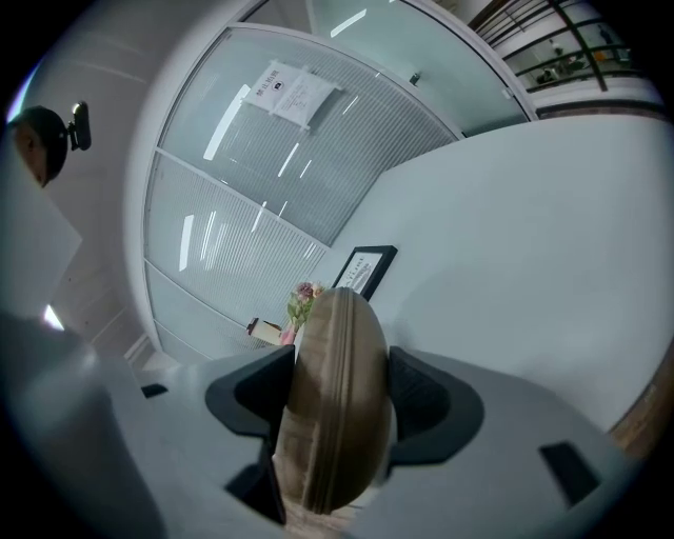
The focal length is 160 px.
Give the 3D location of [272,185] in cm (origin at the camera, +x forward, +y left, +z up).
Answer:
(83.4, 39.8, 49.6)

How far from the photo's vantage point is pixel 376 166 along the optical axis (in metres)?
0.797

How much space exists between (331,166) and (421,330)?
925 millimetres

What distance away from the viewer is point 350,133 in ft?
2.349

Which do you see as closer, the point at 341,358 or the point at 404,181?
the point at 341,358

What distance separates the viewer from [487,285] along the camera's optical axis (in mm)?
98

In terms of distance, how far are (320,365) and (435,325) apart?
108 millimetres

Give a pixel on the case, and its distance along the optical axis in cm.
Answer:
(335, 348), 7.9 cm

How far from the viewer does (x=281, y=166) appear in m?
0.789

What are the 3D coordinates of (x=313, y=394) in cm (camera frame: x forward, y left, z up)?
(6.7, 1.3, -6.2)

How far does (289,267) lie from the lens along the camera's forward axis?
1.057 meters

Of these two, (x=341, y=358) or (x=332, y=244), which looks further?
(x=332, y=244)

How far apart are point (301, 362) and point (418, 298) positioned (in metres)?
0.135

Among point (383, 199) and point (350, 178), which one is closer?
point (383, 199)

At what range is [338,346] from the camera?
8.0cm

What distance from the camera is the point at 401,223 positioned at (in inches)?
11.31

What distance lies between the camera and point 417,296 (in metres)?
0.165

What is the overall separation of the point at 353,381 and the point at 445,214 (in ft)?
0.717
